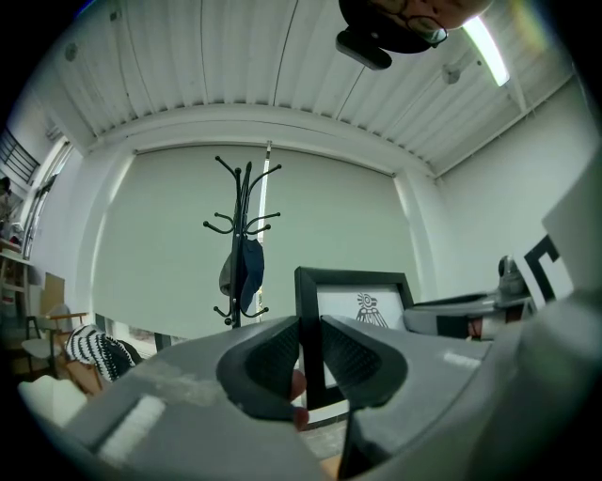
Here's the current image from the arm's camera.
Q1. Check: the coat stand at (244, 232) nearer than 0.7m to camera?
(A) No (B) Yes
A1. B

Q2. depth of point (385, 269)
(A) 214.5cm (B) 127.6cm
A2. B

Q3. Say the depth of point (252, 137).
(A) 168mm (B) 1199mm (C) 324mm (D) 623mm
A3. B

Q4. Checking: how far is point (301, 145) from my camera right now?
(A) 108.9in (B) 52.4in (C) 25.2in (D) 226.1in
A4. B

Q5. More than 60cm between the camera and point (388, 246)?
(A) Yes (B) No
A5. A

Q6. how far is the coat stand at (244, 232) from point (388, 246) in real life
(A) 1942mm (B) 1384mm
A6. B

